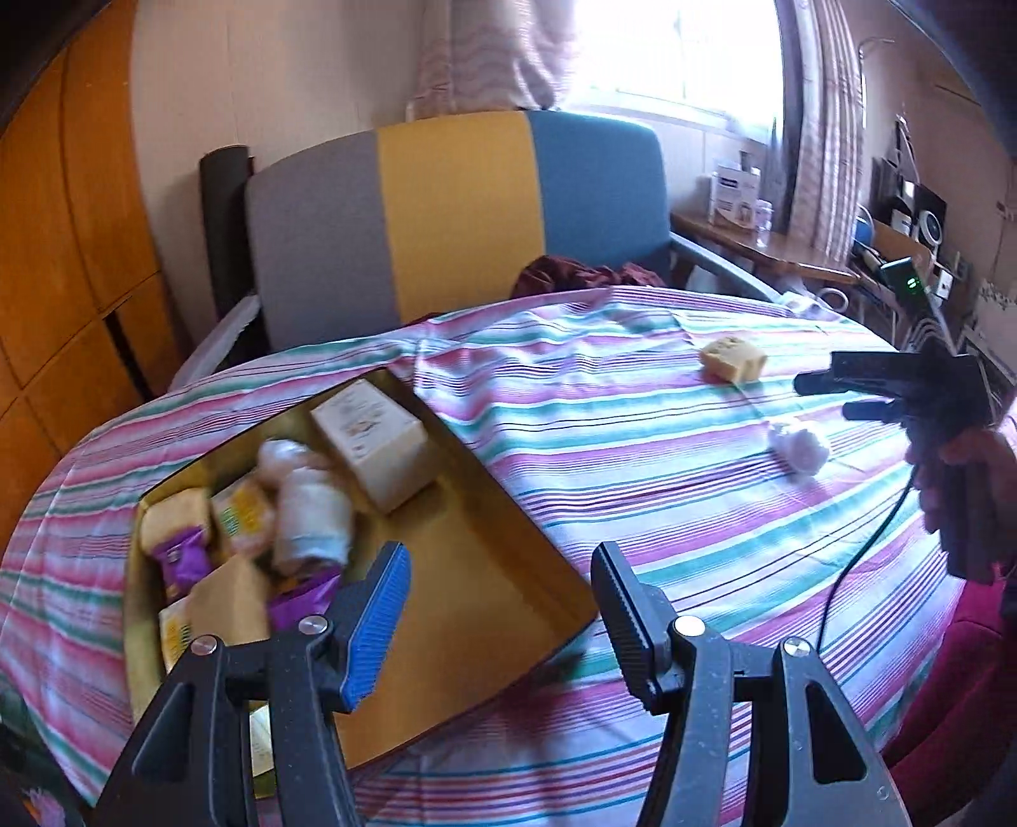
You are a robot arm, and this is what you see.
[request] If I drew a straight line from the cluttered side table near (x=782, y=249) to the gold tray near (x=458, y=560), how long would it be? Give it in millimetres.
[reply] 1281
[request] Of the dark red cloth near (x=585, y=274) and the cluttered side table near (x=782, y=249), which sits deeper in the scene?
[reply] cluttered side table
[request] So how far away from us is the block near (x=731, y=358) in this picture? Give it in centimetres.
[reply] 36.7
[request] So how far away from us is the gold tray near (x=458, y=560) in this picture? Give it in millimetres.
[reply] 242
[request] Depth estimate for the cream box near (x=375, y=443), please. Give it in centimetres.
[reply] 24.0
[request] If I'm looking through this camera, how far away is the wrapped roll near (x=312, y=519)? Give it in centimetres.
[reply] 21.8
